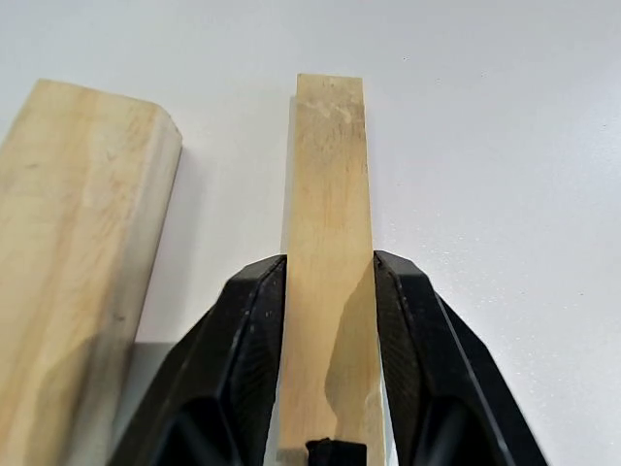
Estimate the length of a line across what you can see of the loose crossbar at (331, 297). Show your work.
Actual size ≈ 13.4 cm
Endpoints: (331, 76), (331, 439)
Apparent size = 439 - 76 = 363 px
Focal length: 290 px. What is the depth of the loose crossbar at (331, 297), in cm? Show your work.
Distance = focal length · actual size / apparent size = 290 · 13.4 / 363 = 10.7 cm
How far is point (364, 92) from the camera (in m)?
0.138
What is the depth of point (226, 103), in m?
0.130
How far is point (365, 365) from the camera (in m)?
0.084
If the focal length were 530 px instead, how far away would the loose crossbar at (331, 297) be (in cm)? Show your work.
Distance = focal length · actual size / apparent size = 530 · 13.4 / 363 = 19.6 cm
